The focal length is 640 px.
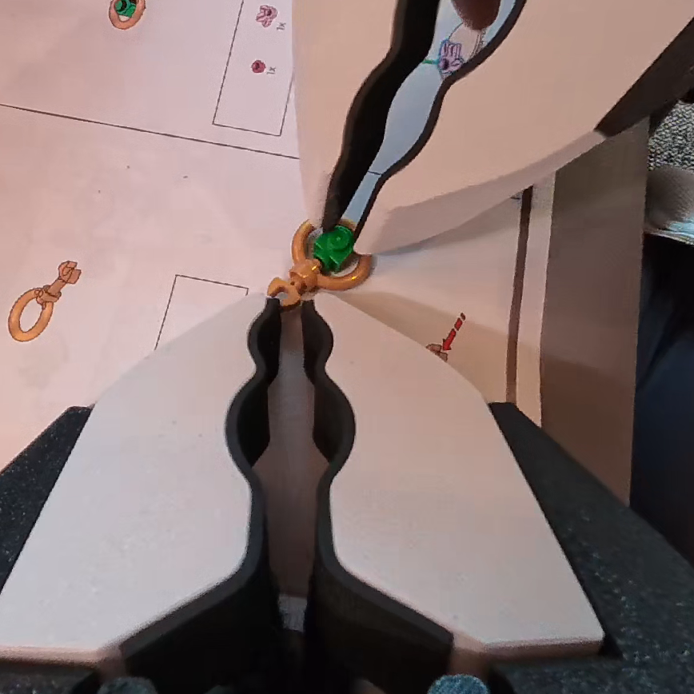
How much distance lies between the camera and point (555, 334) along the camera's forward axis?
0.155m

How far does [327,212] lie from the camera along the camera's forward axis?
5.50 inches

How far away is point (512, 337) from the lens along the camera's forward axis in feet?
0.503

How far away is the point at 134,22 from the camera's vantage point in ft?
0.533

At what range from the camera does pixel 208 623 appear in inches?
2.65

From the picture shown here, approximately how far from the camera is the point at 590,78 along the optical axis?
105mm

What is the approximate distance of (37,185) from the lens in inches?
5.83

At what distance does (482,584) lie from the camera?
0.233 feet
